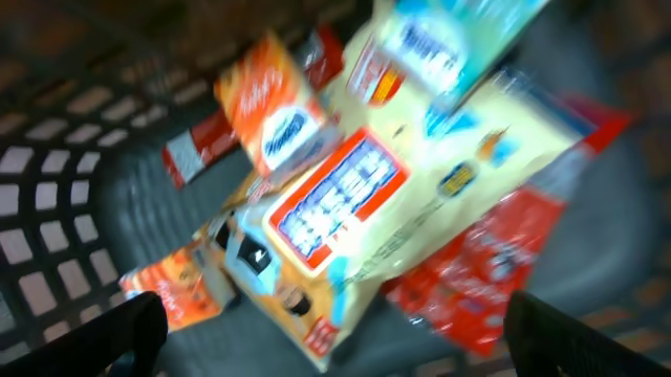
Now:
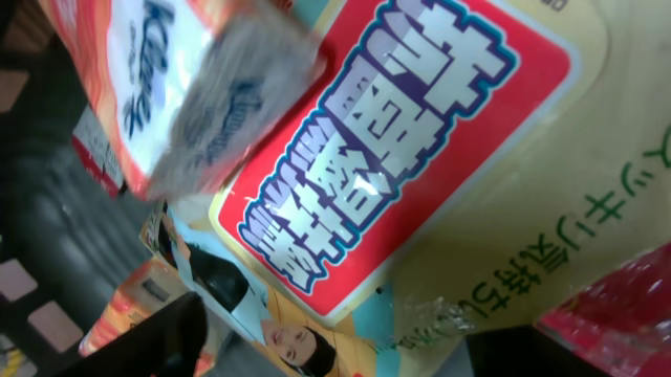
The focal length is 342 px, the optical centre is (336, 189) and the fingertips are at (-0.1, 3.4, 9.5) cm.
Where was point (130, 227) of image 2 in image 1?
[179, 210]
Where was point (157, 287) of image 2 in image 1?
[201, 256]
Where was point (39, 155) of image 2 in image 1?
[135, 153]
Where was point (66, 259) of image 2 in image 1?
[118, 225]
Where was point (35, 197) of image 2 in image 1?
[116, 180]
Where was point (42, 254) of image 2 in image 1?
[105, 218]
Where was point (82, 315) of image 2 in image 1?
[118, 266]
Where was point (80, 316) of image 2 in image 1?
[116, 267]
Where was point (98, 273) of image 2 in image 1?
[137, 240]
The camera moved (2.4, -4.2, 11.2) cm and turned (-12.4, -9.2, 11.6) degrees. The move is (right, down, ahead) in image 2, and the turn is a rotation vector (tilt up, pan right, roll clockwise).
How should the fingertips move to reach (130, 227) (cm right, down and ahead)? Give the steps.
Same point in image 1: (179, 210)
Lens distortion: small
Corrected for the turn = (179, 210) rotated by (12.4, 9.2, -11.6) degrees = (241, 161)
Disparity in x = 241 - 130 = 111 px
Pixels from centre = 241 - 336 = -95 px
Depth = (focal length * move right - pixels from centre * move ahead) / disparity = (342 * 2.4 - (-95) * 11.2) / 111 = (820.8 - (-1064)) / 111 = 1884.8 / 111 = 17.0 cm
Right of the camera = (x - centre x) * depth / focal length = (130 - 336) * 17.0 / 342 = -10.2 cm
Down from the camera = (y - centre y) * depth / focal length = (227 - 189) * 17.0 / 342 = 1.9 cm
Offset = (right, down, depth) - fingertips = (-10.2, 1.9, 17.0) - (-0.1, 3.4, 9.5) = (-10.1, -1.5, 7.5) cm
Between the fingers? no
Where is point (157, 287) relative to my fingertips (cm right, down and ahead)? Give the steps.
Same point in image 1: (201, 256)
Lens distortion: small
Corrected for the turn = (201, 256) rotated by (12.4, 9.2, -11.6) degrees = (271, 199)
Disparity in x = 271 - 157 = 114 px
Pixels from centre = 271 - 336 = -65 px
Depth = (focal length * move right - pixels from centre * move ahead) / disparity = (342 * 2.4 - (-65) * 11.2) / 114 = (820.8 - (-728)) / 114 = 1548.8 / 114 = 13.6 cm
Right of the camera = (x - centre x) * depth / focal length = (157 - 336) * 13.6 / 342 = -7.1 cm
Down from the camera = (y - centre y) * depth / focal length = (287 - 189) * 13.6 / 342 = 3.9 cm
Offset = (right, down, depth) - fingertips = (-7.1, 3.9, 13.6) - (-0.1, 3.4, 9.5) = (-7.0, 0.5, 4.1) cm
Between the fingers? no
